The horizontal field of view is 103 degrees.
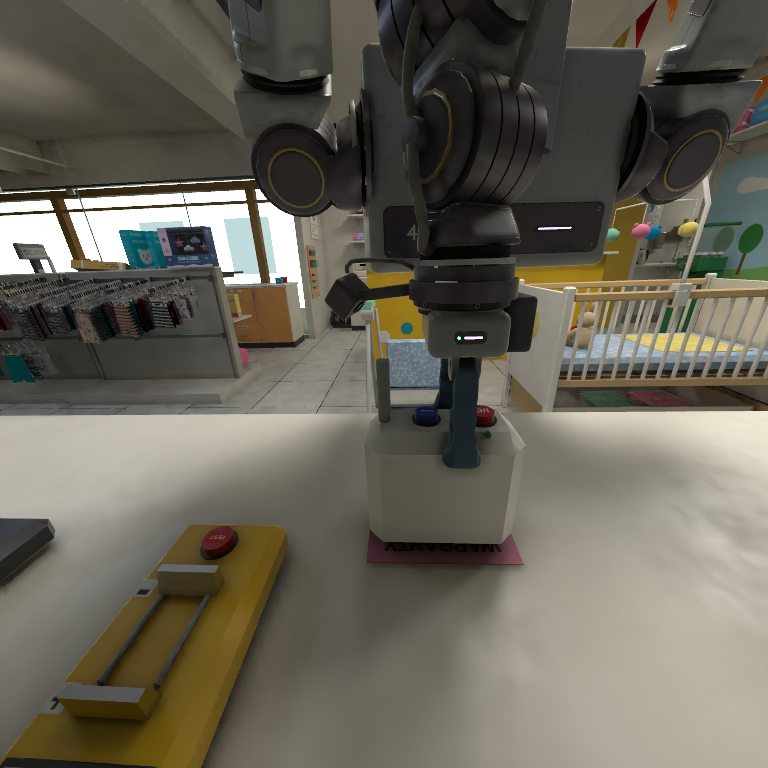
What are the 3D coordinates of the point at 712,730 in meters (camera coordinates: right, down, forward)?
(0.170, 0.180, 0.157)

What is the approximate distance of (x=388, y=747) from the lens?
155 millimetres

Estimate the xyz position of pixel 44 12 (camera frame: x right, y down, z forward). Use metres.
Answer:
(-2.255, -2.468, 2.007)

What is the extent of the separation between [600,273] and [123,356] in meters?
4.769

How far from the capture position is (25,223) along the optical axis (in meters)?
7.808

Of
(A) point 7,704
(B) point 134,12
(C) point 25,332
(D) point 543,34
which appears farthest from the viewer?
(C) point 25,332

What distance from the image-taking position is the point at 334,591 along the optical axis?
230 mm

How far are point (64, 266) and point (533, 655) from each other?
1229.3cm

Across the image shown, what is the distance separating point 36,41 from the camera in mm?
2255

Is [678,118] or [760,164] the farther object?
[760,164]

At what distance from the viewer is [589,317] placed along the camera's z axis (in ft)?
5.477

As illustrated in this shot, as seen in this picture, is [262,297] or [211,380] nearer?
[211,380]

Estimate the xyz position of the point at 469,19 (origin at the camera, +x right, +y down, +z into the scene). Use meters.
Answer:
(0.040, -0.169, 0.140)

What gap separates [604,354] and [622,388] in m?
1.008

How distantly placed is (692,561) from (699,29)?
490 mm

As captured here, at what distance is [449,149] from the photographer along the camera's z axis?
0.147m

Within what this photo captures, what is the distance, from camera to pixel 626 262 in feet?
14.461

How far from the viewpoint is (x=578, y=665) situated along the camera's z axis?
0.183 metres

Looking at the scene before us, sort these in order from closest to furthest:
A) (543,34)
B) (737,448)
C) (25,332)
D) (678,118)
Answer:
(543,34) < (678,118) < (737,448) < (25,332)

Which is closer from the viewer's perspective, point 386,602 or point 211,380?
point 386,602

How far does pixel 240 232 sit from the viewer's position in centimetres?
753.2

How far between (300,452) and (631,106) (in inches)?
21.51

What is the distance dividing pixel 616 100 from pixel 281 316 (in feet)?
13.585
